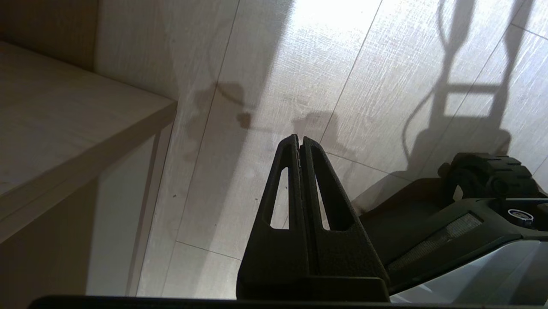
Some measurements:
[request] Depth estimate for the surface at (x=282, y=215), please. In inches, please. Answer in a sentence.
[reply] I'd say 21.8 in.
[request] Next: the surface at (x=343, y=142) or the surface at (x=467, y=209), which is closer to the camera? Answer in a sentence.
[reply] That would be the surface at (x=467, y=209).
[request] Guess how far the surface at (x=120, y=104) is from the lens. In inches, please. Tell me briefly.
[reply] Approximately 13.3 in.
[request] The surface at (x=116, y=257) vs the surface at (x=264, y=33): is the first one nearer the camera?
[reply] no
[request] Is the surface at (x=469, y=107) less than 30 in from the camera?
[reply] yes
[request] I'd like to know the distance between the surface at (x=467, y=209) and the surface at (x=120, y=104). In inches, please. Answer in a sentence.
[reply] The distance is about 16.5 in.
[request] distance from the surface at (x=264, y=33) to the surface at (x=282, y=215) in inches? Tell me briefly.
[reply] approx 13.1 in
